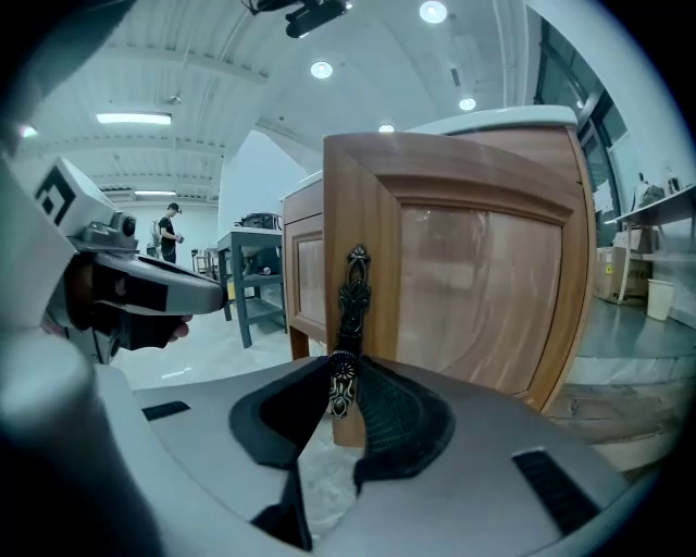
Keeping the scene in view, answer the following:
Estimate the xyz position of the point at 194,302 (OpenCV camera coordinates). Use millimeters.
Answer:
(-125, 23, 105)

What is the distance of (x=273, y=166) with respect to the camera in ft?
11.150

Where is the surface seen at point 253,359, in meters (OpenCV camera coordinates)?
(-0.548, 0.504, 0.835)

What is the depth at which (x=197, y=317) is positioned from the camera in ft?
4.499

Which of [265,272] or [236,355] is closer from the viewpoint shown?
[236,355]

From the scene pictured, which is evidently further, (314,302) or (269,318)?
(269,318)

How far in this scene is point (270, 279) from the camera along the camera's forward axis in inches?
41.71

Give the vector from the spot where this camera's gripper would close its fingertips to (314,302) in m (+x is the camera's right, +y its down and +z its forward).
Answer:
(-0.066, 0.013, 0.265)

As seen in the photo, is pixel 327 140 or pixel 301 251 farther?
pixel 301 251

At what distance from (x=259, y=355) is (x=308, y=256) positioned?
2.821ft

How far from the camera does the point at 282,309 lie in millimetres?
1161

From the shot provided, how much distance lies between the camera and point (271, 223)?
8.357ft

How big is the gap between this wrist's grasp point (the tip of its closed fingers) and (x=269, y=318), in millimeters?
1130

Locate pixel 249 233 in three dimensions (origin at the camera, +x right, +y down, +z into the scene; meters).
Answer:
(-0.607, -0.257, 0.928)

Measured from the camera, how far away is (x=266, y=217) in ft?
8.122

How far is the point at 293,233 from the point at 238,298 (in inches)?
30.64

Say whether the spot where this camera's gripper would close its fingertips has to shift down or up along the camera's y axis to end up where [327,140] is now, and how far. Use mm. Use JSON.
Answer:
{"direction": "up", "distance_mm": 144}

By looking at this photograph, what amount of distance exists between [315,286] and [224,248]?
3.618 ft

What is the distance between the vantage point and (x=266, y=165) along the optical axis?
3.233 meters

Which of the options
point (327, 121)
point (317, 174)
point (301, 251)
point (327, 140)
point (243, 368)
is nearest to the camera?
point (327, 140)

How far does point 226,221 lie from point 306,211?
3.080 m

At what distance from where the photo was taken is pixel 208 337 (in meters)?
1.012

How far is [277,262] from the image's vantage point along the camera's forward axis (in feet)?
8.661

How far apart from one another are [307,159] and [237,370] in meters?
7.889

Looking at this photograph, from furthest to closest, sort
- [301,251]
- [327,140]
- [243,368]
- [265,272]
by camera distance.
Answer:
[265,272] > [243,368] > [301,251] > [327,140]

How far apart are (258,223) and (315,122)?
5.134 m
